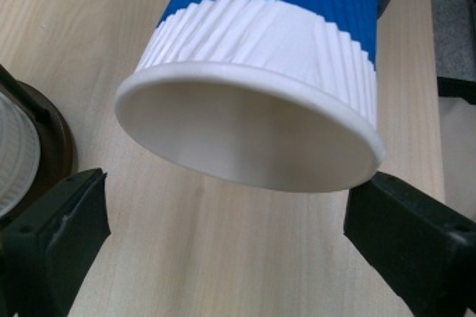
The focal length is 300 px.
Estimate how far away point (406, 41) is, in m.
0.22
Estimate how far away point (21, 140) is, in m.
0.15
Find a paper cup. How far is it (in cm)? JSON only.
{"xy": [239, 60], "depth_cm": 6.2}
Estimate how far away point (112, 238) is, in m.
0.17
